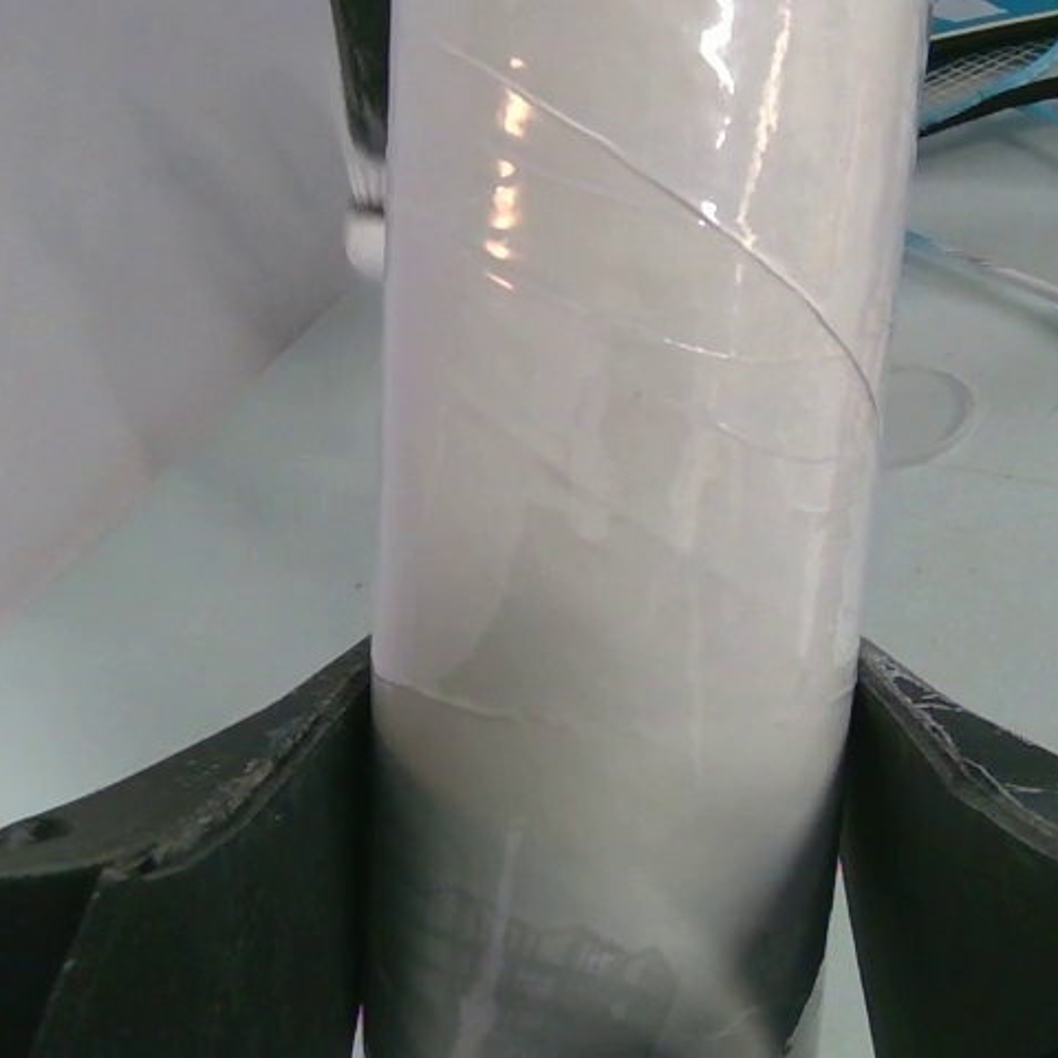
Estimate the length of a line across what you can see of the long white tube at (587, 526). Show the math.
Actual size ≈ 5.3 cm
Edge pixels: (383, 521), (865, 535)
Apparent size = √((865 − 383)² + (535 − 521)²) = 482 px
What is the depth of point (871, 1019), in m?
0.117
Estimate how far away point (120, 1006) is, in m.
0.062
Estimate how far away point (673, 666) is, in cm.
9.5
